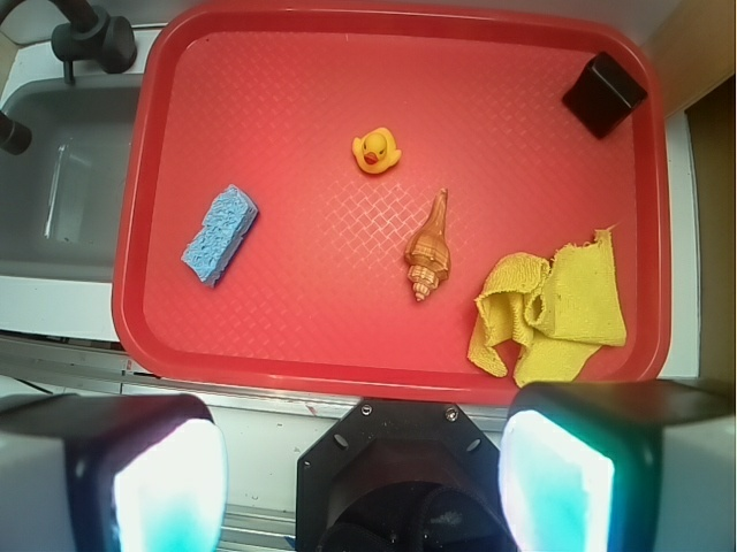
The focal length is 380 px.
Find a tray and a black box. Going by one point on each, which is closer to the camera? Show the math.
Tray: at (162, 173), depth ≈ 30.8 cm
Black box: at (605, 94), depth ≈ 25.8 cm
Comparison: 25.8 < 30.8
Closer: black box
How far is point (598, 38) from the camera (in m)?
0.289
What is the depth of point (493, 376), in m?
0.279
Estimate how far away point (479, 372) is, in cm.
28.2
